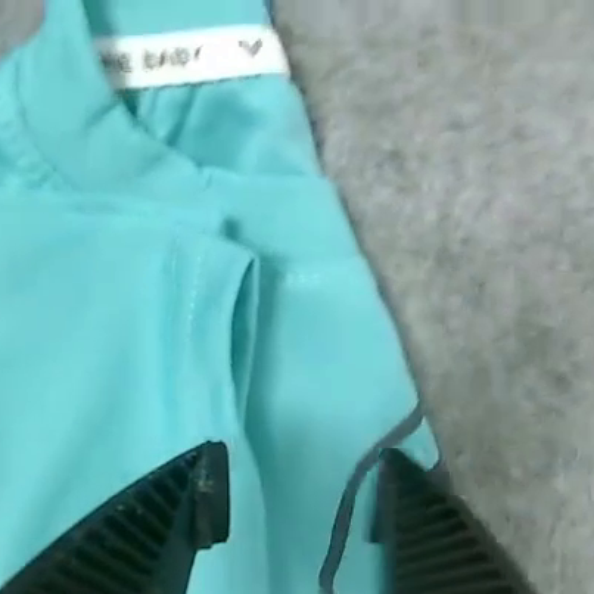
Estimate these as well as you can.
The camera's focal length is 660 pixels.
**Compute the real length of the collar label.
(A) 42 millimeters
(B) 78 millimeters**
(A)

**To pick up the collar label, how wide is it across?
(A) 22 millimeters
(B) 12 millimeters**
(B)

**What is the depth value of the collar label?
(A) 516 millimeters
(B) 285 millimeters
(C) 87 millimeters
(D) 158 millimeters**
(D)

